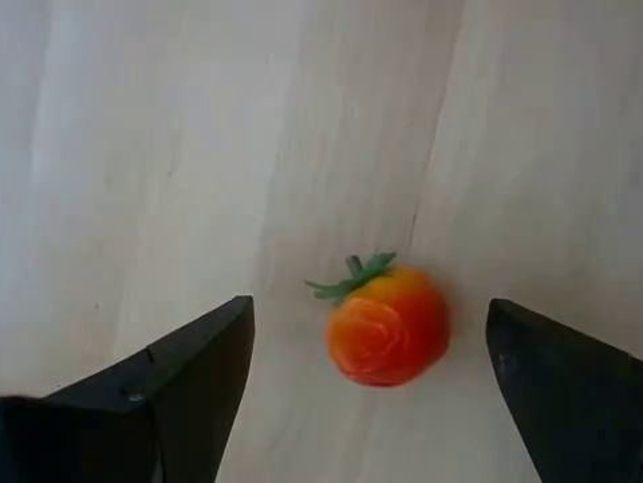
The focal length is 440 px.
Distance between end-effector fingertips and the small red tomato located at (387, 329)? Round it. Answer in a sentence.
From the end effector fingertips to the small red tomato located at (387, 329) it is 1 centimeter.

